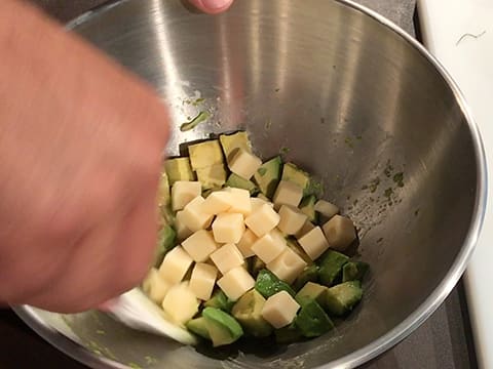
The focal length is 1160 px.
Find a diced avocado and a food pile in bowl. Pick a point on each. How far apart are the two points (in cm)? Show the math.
Diced avocado: pixel (252, 314), depth: about 62.4 cm
Food pile in bowl: pixel (251, 248), depth: about 66.3 cm
Difference in the image plane: about 3.3 cm
Depth difference = 66.3 - 62.4 = 3.9 cm
Total distance = sqrt(difference in the image plane^2 + depth difference^2) = sqrt(3.3^2 + 3.9^2) = 5.1 cm
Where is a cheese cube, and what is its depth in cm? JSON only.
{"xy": [180, 303], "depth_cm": 63.2}
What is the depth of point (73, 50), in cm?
43.9
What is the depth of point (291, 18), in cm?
67.6
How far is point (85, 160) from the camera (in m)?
0.431
